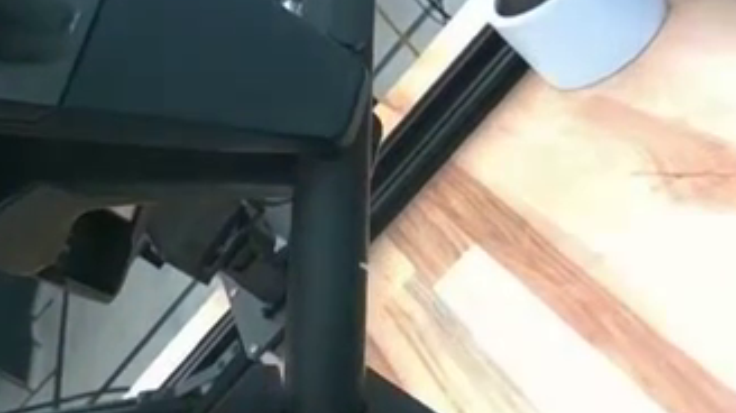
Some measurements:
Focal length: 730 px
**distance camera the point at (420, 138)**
650 mm

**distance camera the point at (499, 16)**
547 mm

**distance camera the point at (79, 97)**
87 mm

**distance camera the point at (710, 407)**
353 mm

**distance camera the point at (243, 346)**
643 mm

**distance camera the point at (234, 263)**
609 mm

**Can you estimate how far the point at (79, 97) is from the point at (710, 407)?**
342 mm

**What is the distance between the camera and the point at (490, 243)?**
527 mm

